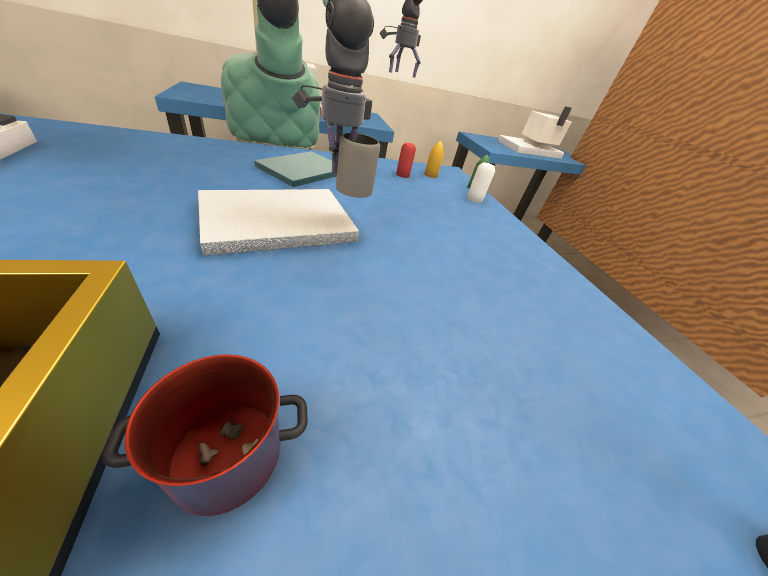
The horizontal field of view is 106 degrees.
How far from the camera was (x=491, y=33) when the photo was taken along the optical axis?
2.073m

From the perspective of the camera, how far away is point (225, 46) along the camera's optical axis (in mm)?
1720

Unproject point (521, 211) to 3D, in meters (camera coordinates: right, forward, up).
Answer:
(1.193, 2.524, 0.664)

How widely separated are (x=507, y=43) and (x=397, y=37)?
159.0cm

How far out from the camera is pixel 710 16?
1.341m

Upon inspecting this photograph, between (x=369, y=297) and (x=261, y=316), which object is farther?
(x=369, y=297)

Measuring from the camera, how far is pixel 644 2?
2.167 metres

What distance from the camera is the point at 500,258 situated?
0.763m

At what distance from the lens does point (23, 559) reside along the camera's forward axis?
202 millimetres

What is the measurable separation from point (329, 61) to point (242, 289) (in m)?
0.426

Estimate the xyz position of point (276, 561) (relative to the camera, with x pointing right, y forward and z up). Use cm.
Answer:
(-9.7, 26.3, -24.8)

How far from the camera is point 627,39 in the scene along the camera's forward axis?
7.572ft

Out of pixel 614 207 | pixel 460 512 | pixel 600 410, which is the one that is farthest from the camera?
pixel 614 207

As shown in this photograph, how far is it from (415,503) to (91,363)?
0.352 meters

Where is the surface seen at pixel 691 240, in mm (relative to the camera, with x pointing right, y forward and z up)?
(1501, 1420, 232)

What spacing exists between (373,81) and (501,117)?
1094 mm

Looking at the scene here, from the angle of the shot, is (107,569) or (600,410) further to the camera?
(600,410)

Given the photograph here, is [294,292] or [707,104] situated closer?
[294,292]

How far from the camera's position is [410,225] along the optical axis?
81.2 centimetres

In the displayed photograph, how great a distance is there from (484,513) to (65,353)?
43.1 centimetres

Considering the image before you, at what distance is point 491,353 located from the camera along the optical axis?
1.651ft

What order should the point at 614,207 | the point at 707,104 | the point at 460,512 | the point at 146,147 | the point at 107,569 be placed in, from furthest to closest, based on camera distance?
the point at 614,207 > the point at 707,104 > the point at 146,147 > the point at 460,512 > the point at 107,569

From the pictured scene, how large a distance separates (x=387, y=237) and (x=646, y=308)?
2417 mm
